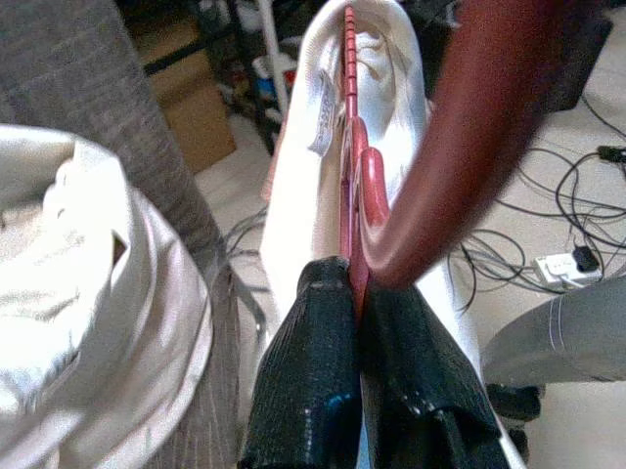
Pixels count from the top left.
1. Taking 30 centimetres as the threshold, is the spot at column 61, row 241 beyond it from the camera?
yes
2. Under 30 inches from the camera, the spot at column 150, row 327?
yes
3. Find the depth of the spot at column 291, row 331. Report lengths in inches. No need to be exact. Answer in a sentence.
The estimated depth of the spot at column 291, row 331 from the camera is 3 inches.
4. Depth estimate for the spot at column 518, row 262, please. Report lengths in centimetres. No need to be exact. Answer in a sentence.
From the lens, the spot at column 518, row 262 is about 109 centimetres away.
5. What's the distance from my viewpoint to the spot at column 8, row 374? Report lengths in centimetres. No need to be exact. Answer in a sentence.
The camera is separated from the spot at column 8, row 374 by 25 centimetres.
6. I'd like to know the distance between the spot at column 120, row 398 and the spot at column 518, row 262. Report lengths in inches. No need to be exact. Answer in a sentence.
The spot at column 120, row 398 and the spot at column 518, row 262 are 40 inches apart.
